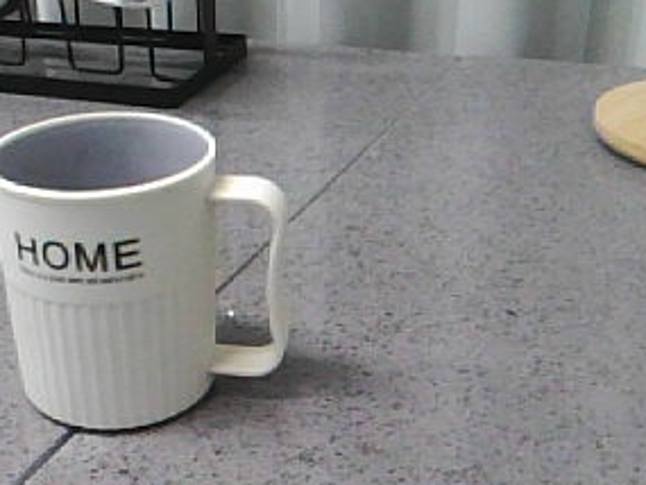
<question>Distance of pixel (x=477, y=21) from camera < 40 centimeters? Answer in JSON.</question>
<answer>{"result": false}</answer>
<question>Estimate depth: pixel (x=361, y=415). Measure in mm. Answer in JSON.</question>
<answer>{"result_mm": 411}</answer>
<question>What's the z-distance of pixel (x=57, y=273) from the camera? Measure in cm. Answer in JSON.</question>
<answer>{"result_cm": 36.6}</answer>
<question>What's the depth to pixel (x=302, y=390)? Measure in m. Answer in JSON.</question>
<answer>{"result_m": 0.426}</answer>
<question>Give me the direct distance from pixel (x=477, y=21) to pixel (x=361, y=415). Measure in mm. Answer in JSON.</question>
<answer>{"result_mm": 465}</answer>
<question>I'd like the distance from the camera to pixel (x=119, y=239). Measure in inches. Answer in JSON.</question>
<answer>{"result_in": 14.2}</answer>
